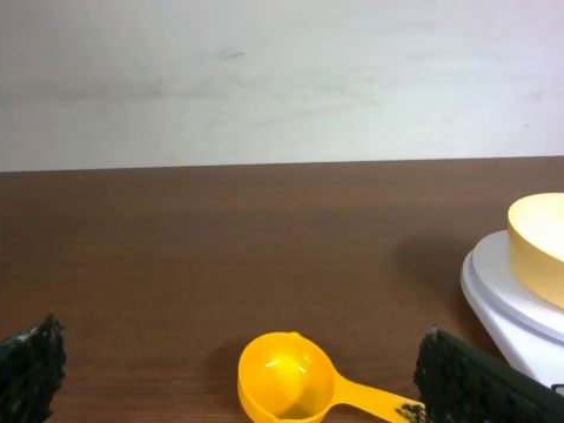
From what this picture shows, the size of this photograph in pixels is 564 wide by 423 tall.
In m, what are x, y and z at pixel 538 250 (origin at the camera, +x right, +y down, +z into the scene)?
(0.180, 0.028, 0.283)

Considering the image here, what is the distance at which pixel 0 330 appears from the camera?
12.30 inches

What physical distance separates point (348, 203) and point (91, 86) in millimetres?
414

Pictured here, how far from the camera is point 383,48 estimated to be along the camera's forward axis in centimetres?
55.2

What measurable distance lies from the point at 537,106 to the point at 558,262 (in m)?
0.432

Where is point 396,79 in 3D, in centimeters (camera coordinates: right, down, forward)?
(16.6, -19.3, 57.3)

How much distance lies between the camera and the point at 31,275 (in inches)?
14.85

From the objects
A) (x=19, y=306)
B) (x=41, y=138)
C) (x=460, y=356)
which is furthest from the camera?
(x=41, y=138)

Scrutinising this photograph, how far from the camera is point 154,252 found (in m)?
0.415

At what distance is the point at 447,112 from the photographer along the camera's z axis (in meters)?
0.602

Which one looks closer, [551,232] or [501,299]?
[501,299]

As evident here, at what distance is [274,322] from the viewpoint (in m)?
0.331

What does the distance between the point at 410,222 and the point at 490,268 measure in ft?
0.462

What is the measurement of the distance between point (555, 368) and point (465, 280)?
9.3 centimetres

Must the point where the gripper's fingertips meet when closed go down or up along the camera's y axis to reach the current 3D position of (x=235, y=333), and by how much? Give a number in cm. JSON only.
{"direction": "down", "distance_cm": 6.9}

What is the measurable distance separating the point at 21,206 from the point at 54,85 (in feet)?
0.619

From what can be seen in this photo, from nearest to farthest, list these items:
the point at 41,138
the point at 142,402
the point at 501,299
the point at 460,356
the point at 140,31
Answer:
the point at 460,356 < the point at 142,402 < the point at 501,299 < the point at 140,31 < the point at 41,138

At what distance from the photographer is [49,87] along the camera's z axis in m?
0.544

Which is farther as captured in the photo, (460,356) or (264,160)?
(264,160)

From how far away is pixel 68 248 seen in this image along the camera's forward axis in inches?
16.52

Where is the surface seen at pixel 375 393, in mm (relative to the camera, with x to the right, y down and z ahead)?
(59, 117, 250)

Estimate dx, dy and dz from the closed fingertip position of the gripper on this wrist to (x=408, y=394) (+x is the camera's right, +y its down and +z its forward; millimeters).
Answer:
(98, 95, 180)

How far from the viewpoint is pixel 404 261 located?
0.406 metres

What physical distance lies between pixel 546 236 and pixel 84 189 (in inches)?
22.23

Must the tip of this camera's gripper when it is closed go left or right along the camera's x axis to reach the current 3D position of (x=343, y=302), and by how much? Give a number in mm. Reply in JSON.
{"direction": "right", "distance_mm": 65}

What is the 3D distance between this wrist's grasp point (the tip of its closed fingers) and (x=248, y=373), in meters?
0.180

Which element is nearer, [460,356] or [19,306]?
[460,356]
